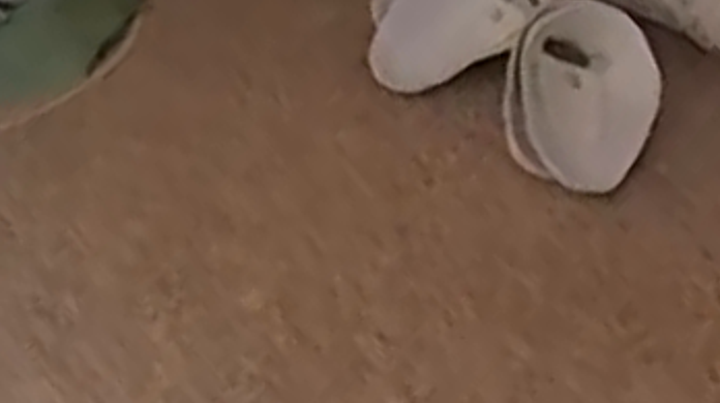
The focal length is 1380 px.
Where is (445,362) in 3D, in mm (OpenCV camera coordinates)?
(74, 138, 1187)

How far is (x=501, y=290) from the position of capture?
1.237 meters

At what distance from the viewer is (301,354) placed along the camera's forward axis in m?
1.202

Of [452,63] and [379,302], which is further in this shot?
[452,63]

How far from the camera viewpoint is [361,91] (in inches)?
59.50

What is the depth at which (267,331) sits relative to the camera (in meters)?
1.221

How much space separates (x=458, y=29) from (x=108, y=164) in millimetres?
420

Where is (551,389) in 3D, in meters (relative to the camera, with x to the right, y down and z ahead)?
(0.160, 0.157, 1.152)

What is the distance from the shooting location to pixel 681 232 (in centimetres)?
133.5

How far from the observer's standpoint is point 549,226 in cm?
131.1

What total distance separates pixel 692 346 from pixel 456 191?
0.948 ft

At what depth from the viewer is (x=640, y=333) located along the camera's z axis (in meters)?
1.221

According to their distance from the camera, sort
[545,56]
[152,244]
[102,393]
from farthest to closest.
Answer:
[545,56], [152,244], [102,393]

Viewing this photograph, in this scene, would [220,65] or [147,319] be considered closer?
[147,319]

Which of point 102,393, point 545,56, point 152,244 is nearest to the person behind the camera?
point 102,393

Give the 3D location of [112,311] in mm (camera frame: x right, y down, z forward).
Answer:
(-219, 97, 1242)

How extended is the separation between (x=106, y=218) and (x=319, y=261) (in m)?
0.212

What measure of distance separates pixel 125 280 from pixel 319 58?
0.401 meters

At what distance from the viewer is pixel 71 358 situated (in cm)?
119.9

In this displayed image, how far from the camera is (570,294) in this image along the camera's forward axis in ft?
4.062

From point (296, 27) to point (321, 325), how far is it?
1.672 ft

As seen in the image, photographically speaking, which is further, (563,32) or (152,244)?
(563,32)

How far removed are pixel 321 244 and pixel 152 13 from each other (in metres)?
0.500
